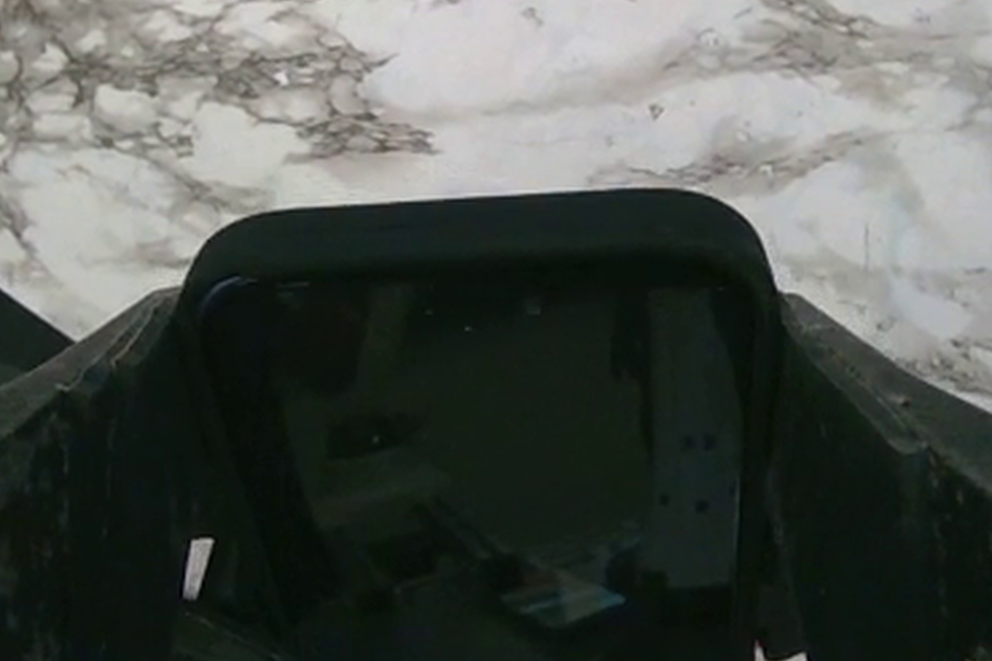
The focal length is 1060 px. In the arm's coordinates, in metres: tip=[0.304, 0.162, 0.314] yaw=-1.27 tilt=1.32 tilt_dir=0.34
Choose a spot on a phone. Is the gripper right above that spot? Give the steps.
Phone: at (493, 409)
Going straight down, the gripper lands at: (485, 320)
Gap right in the image ~ 0.003 m
Gap up in the image ~ -0.017 m
Image right, in the arm's axes = (cos(yaw), sin(yaw)) = (cos(-1.27), sin(-1.27)) = (0.296, -0.955)
Image up, in the arm's axes = (-sin(yaw), cos(yaw)) = (0.955, 0.296)
Move = gap right * image right + gap up * image up = 0.003 * (0.296, -0.955) + (-0.017) * (0.955, 0.296) = (-0.015, -0.008) m
Goal = tip + move = (0.304, 0.162) + (-0.015, -0.008) = (0.289, 0.154) m
Distance to move = sqrt((-0.015)**2 + (-0.008)**2) = 0.017 m
Lined up (within 0.02 m)? 0.017 < 0.02, so yes
